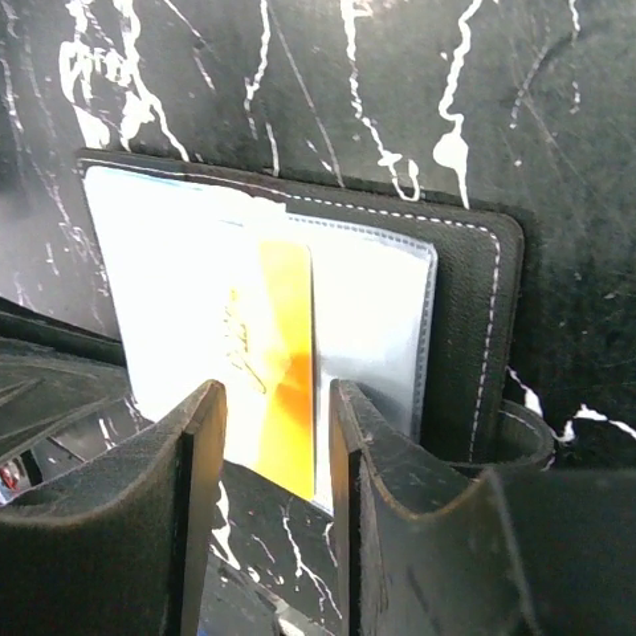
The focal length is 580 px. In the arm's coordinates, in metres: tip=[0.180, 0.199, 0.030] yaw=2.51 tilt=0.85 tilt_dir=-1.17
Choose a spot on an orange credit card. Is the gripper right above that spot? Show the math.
Orange credit card: pixel (269, 383)
Going straight down, the gripper lands at: (304, 374)
Error right in the image ≈ -0.014 m
Error up in the image ≈ -0.009 m
Image right, in the arm's axes = (cos(yaw), sin(yaw)) = (cos(2.51), sin(2.51)) = (-0.807, 0.590)
Image up, in the arm's axes = (-sin(yaw), cos(yaw)) = (-0.590, -0.807)
Move = error right × image right + error up × image up = -0.014 × (-0.807, 0.590) + (-0.009) × (-0.590, -0.807) = (0.017, -0.001) m
New position = tip + move = (0.180, 0.199) + (0.017, -0.001) = (0.197, 0.198) m
Distance to move = √(0.017² + (-0.001)²) = 0.017 m
Lined up (within 0.02 m)? 0.017 < 0.02, so yes
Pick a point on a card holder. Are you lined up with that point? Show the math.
Card holder: pixel (477, 237)
Going straight down, the gripper lands at: (304, 374)
Error right in the image ≈ 0.042 m
Error up in the image ≈ 0.047 m
Image right, in the arm's axes = (cos(yaw), sin(yaw)) = (cos(2.51), sin(2.51)) = (-0.807, 0.590)
Image up, in the arm's axes = (-sin(yaw), cos(yaw)) = (-0.590, -0.807)
Move = error right × image right + error up × image up = 0.042 × (-0.807, 0.590) + 0.047 × (-0.590, -0.807) = (-0.062, -0.013) m
New position = tip + move = (0.180, 0.199) + (-0.062, -0.013) = (0.118, 0.186) m
Distance to move = √((-0.062)² + (-0.013)²) = 0.063 m
Lined up (within 0.02 m)? 0.063 ≥ 0.02, so no
